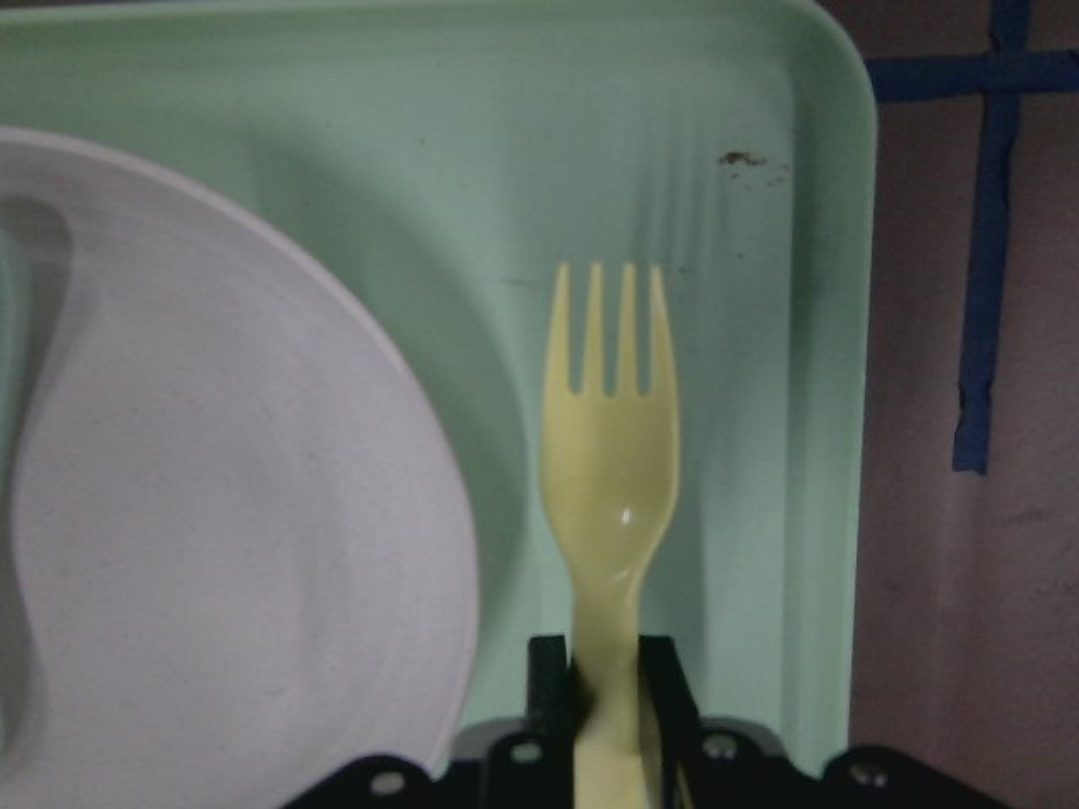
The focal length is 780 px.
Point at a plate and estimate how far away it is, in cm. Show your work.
Pixel: (241, 543)
Endpoints: (14, 468), (457, 468)
Size in the image = 457 - 14 = 443 px
True size ≈ 10.6 cm
Distance = focal length * true size / size in the image = 780 * 10.6 / 443 = 18.7 cm
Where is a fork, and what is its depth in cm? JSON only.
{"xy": [609, 445], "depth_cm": 15.7}
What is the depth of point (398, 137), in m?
0.179
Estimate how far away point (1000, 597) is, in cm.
22.4
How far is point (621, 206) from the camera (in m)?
0.188
